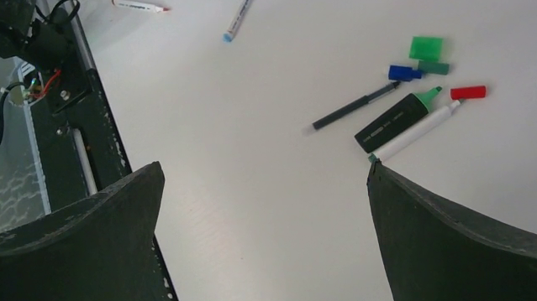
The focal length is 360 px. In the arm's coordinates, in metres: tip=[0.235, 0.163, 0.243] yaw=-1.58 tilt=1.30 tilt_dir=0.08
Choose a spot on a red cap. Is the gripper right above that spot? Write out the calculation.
Red cap: at (474, 92)
Where the gripper would land: (337, 234)
Gap right in the image ≈ 0.145 m
Gap up in the image ≈ 0.129 m
Image right, in the arm's axes = (cos(yaw), sin(yaw)) = (cos(-1.58), sin(-1.58)) = (-0.009, -1.000)
Image up, in the arm's axes = (-sin(yaw), cos(yaw)) = (1.000, -0.009)
Move = gap right * image right + gap up * image up = 0.145 * (-0.009, -1.000) + 0.129 * (1.000, -0.009) = (0.128, -0.146) m
Goal = tip + move = (0.235, 0.163) + (0.128, -0.146) = (0.363, 0.017) m
Length of the move = sqrt(0.128^2 + (-0.146)^2) = 0.194 m
Lined up (within 0.02 m)? 0.194 >= 0.02, so no
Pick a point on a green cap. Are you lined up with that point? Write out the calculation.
Green cap: at (429, 67)
Where the gripper would land: (337, 234)
Gap right in the image ≈ 0.108 m
Gap up in the image ≈ 0.164 m
Image right, in the arm's axes = (cos(yaw), sin(yaw)) = (cos(-1.58), sin(-1.58)) = (-0.009, -1.000)
Image up, in the arm's axes = (-sin(yaw), cos(yaw)) = (1.000, -0.009)
Move = gap right * image right + gap up * image up = 0.108 * (-0.009, -1.000) + 0.164 * (1.000, -0.009) = (0.163, -0.109) m
Goal = tip + move = (0.235, 0.163) + (0.163, -0.109) = (0.398, 0.054) m
Length of the move = sqrt(0.163^2 + (-0.109)^2) = 0.196 m
Lined up (within 0.02 m)? 0.196 >= 0.02, so no
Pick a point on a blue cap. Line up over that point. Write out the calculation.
Blue cap: at (402, 74)
Where the gripper would land: (337, 234)
Gap right in the image ≈ 0.082 m
Gap up in the image ≈ 0.160 m
Image right, in the arm's axes = (cos(yaw), sin(yaw)) = (cos(-1.58), sin(-1.58)) = (-0.009, -1.000)
Image up, in the arm's axes = (-sin(yaw), cos(yaw)) = (1.000, -0.009)
Move = gap right * image right + gap up * image up = 0.082 * (-0.009, -1.000) + 0.160 * (1.000, -0.009) = (0.159, -0.083) m
Goal = tip + move = (0.235, 0.163) + (0.159, -0.083) = (0.394, 0.080) m
Length of the move = sqrt(0.159^2 + (-0.083)^2) = 0.179 m
Lined up before the move (within 0.02 m)? 0.179 >= 0.02, so no
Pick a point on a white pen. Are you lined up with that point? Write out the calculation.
White pen: at (229, 34)
Where the gripper would land: (337, 234)
Gap right in the image ≈ -0.122 m
Gap up in the image ≈ 0.260 m
Image right, in the arm's axes = (cos(yaw), sin(yaw)) = (cos(-1.58), sin(-1.58)) = (-0.009, -1.000)
Image up, in the arm's axes = (-sin(yaw), cos(yaw)) = (1.000, -0.009)
Move = gap right * image right + gap up * image up = -0.122 * (-0.009, -1.000) + 0.260 * (1.000, -0.009) = (0.261, 0.120) m
Goal = tip + move = (0.235, 0.163) + (0.261, 0.120) = (0.496, 0.283) m
Length of the move = sqrt(0.261^2 + 0.120^2) = 0.287 m
Lined up (within 0.02 m)? 0.287 >= 0.02, so no
